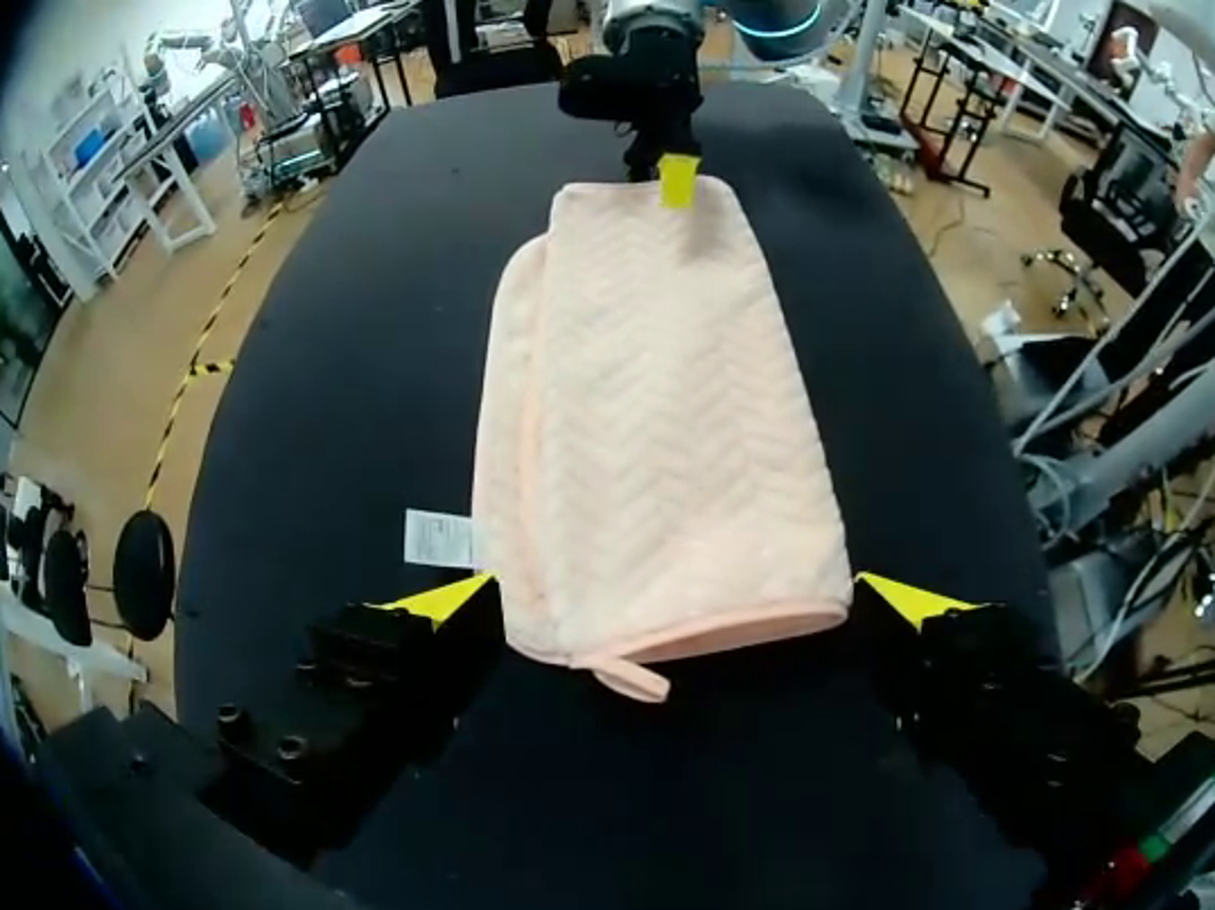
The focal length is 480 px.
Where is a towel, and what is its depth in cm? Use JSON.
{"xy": [658, 520], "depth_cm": 23.0}
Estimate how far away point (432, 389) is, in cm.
30.6
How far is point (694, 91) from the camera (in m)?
0.310
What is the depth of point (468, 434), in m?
0.290
